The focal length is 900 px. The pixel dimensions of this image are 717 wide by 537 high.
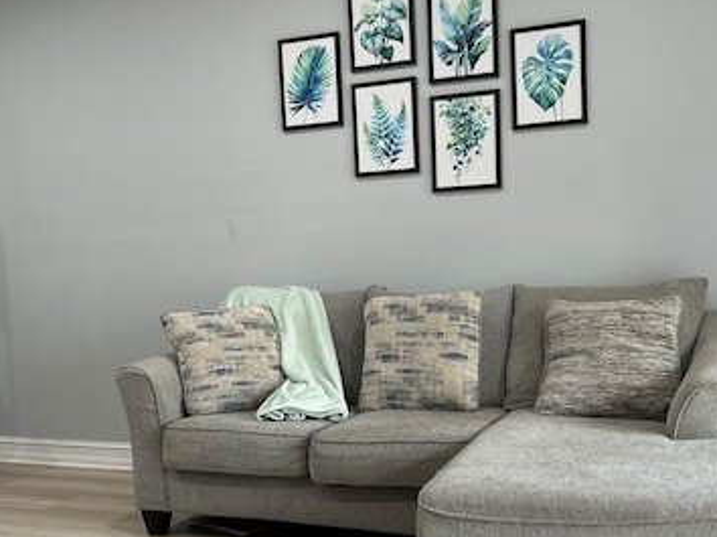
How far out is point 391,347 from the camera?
3.36m

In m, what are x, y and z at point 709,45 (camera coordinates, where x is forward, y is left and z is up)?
(3.37, -1.28, 0.81)

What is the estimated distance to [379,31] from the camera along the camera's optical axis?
3.84m

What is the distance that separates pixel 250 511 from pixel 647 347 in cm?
147

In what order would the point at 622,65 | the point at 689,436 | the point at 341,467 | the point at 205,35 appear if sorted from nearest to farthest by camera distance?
the point at 689,436, the point at 341,467, the point at 622,65, the point at 205,35

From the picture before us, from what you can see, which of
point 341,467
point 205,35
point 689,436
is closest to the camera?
point 689,436

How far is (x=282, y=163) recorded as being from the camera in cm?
406

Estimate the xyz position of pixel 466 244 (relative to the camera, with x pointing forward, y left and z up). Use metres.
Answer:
(3.74, -0.45, 0.10)

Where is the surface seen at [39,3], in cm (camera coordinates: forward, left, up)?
(452, 159, 131)

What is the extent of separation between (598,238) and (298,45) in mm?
1543

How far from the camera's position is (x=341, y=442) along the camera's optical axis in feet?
9.60

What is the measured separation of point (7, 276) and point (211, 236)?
126 centimetres

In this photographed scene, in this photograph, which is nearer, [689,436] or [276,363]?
[689,436]

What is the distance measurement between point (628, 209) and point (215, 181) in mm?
1847

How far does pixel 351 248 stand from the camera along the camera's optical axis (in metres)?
3.94

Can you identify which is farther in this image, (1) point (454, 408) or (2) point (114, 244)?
(2) point (114, 244)

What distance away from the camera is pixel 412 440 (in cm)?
286

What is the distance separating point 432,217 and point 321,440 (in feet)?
4.01

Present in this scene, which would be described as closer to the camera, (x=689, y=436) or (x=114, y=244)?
(x=689, y=436)

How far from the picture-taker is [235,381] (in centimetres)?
340

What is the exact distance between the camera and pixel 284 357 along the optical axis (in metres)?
3.52

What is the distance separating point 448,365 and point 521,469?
3.52 ft

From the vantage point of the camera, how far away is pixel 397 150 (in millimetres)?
3837
